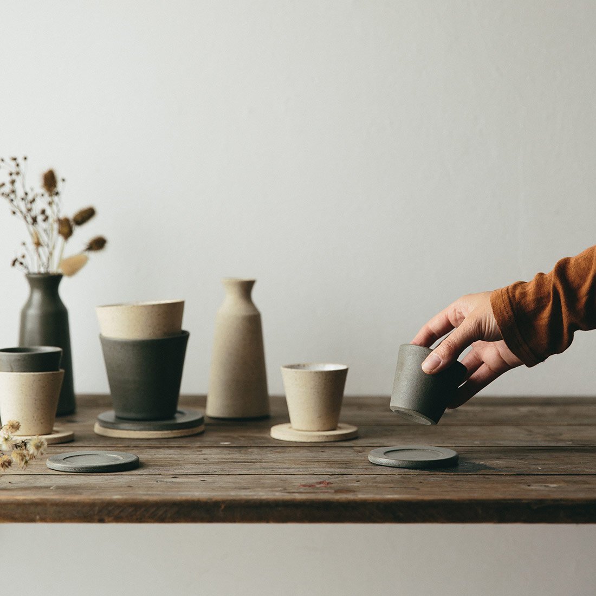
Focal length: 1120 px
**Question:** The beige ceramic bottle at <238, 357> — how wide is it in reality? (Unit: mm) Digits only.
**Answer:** 67

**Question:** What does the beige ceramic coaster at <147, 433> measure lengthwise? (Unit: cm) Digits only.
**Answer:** 13.1

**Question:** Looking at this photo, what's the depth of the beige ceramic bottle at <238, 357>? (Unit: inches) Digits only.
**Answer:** 57.8

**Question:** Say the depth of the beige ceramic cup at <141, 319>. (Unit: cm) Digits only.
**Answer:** 135.9

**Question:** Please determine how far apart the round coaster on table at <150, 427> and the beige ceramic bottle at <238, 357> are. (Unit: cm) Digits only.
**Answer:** 17.1

